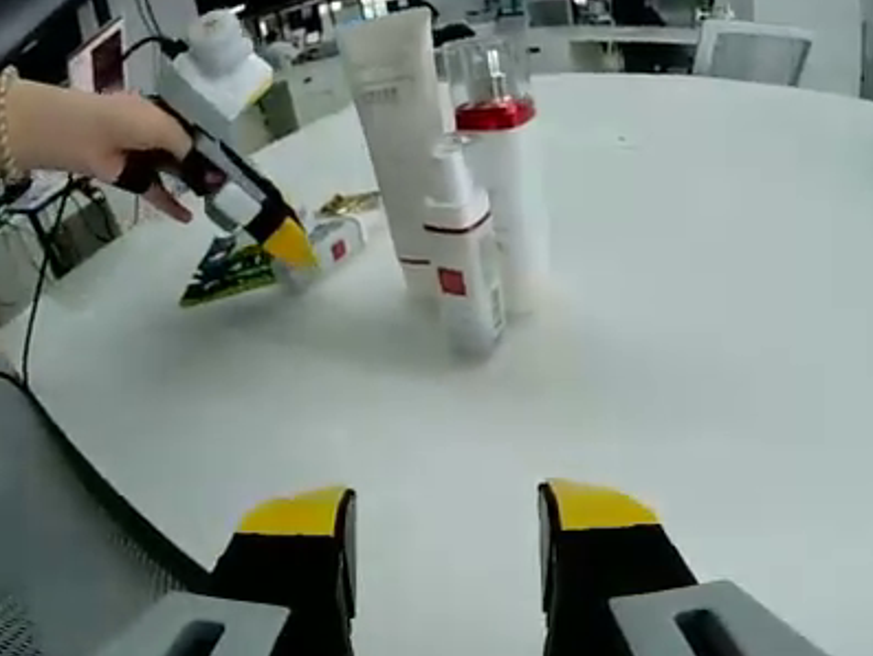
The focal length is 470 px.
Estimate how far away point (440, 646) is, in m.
0.133
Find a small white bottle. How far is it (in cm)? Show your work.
Position in the image: (460, 234)
Opposite edges: (430, 252), (495, 241)
Apparent size = √((495 − 430)² + (252 − 241)²) = 66 px
True size ≈ 3.3 cm
Distance from the camera = focal length × true size ÷ apparent size = 470 × 3.3 ÷ 66 = 23.5 cm
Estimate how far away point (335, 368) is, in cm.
28.0
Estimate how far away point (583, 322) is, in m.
0.277
